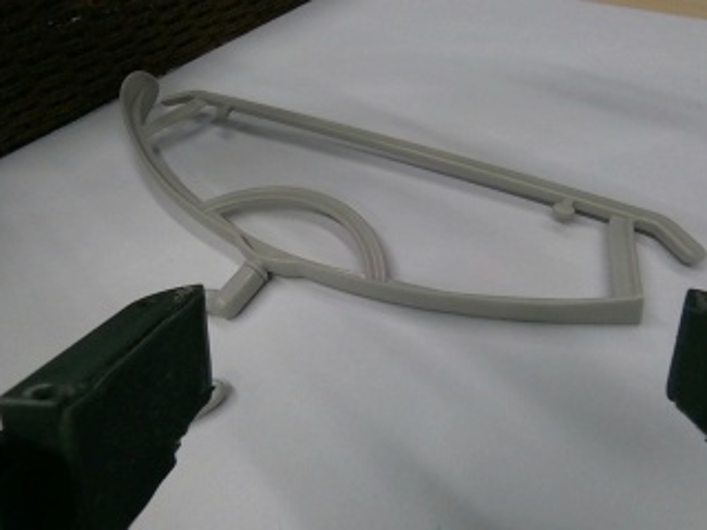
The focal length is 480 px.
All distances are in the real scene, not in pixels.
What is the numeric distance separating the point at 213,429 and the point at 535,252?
155mm

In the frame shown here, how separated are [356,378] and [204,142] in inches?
8.35

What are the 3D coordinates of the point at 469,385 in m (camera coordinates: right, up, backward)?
(0.044, -0.045, -0.178)

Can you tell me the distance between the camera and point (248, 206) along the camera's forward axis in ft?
0.896

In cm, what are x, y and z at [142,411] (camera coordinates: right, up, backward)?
(-3.0, -2.1, -7.0)

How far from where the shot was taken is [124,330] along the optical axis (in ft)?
0.237

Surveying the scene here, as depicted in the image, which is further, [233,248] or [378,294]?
[233,248]

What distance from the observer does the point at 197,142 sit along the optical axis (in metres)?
0.329

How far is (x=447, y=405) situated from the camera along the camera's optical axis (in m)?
0.174

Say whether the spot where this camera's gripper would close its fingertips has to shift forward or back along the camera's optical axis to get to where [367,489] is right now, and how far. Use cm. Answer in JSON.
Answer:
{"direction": "forward", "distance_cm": 4.9}

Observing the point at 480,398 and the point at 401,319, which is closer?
the point at 480,398

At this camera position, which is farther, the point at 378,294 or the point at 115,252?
the point at 115,252

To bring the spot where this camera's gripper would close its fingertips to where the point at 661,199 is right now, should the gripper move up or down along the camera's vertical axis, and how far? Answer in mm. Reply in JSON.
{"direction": "up", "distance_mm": 40}

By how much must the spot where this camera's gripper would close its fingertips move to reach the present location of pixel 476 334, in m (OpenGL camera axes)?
(0.032, -0.020, -0.080)

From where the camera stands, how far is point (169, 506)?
0.171m

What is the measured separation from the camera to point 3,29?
330mm

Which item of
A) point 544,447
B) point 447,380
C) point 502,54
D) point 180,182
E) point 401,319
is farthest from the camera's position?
point 502,54

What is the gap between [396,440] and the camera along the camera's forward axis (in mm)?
170

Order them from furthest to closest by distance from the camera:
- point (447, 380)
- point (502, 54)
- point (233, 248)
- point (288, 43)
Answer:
point (288, 43) → point (502, 54) → point (233, 248) → point (447, 380)

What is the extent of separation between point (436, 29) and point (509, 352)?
0.298 meters

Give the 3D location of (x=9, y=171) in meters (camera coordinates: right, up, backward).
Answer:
(-0.237, 0.065, -0.348)

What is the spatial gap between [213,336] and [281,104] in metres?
0.194

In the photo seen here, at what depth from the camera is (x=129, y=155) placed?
33.4cm

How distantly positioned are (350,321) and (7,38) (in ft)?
1.023

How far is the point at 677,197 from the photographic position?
22.0 cm

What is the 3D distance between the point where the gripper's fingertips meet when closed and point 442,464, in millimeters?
78

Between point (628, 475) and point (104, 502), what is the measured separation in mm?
150
